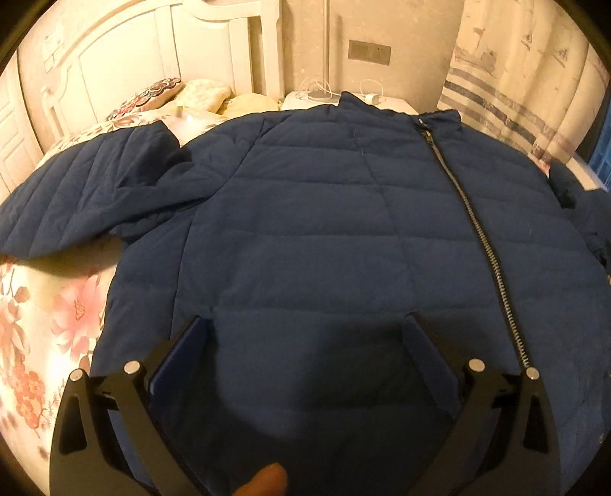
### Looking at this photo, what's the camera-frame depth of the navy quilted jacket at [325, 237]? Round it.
15 centimetres from the camera.

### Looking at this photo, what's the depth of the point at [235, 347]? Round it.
10 centimetres from the camera.

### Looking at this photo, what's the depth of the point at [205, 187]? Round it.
17 centimetres from the camera.

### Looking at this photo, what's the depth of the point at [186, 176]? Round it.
17 centimetres from the camera.

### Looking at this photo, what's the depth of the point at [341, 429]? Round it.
8 centimetres from the camera.

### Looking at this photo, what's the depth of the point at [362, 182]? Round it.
18 centimetres from the camera.

